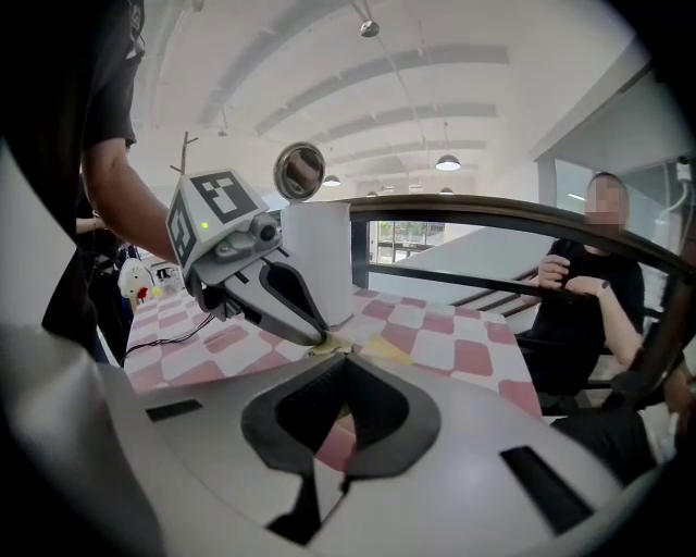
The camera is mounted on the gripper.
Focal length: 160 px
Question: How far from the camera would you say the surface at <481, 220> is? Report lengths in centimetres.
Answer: 35.6 cm

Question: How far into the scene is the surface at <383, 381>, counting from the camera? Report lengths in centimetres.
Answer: 6.7 cm

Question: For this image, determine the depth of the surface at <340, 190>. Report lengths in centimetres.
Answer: 567.3 cm

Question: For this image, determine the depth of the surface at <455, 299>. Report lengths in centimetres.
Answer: 177.6 cm

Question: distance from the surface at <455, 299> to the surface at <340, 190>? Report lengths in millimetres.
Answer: 5408 mm

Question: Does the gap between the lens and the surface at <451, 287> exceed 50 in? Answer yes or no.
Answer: yes

